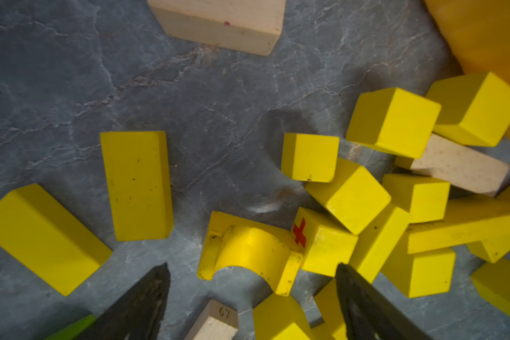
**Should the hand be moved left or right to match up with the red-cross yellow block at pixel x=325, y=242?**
Hmm, right.

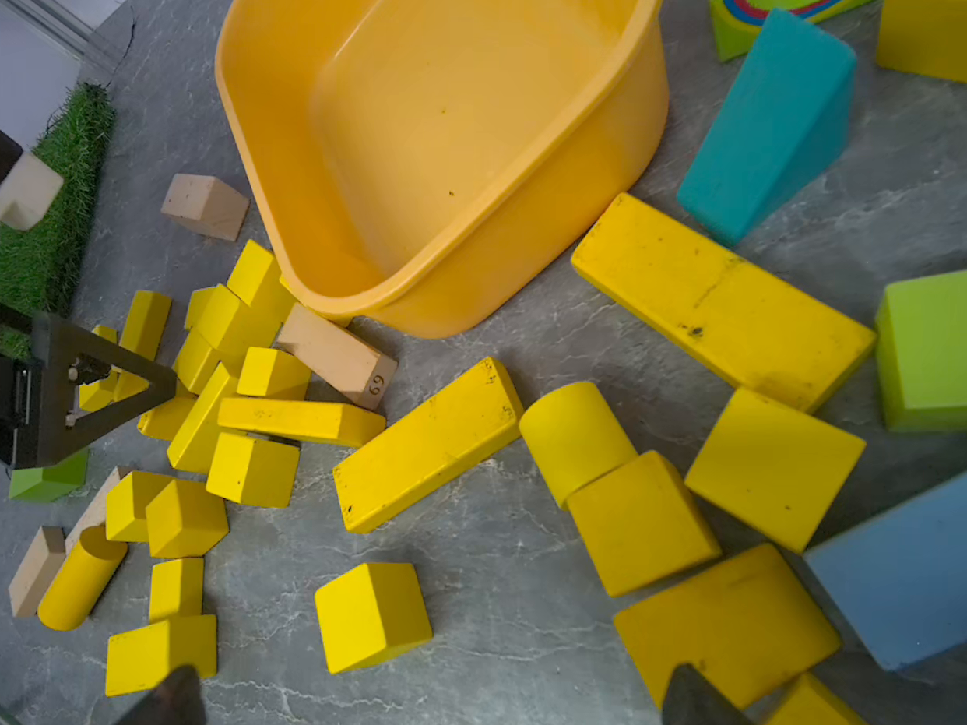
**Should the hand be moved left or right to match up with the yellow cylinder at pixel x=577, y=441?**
Hmm, right.

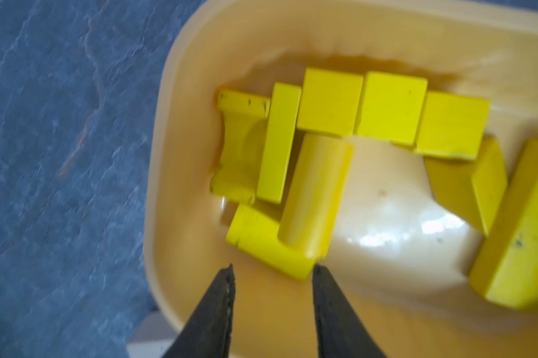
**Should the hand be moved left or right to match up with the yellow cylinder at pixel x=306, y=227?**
Hmm, right.

